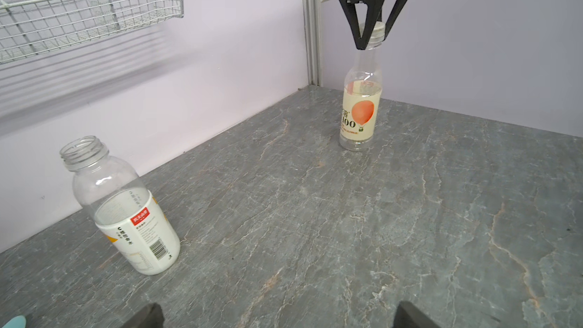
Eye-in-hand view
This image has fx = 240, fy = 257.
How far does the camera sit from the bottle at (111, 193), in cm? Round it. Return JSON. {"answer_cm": 26}
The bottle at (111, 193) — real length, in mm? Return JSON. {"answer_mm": 181}
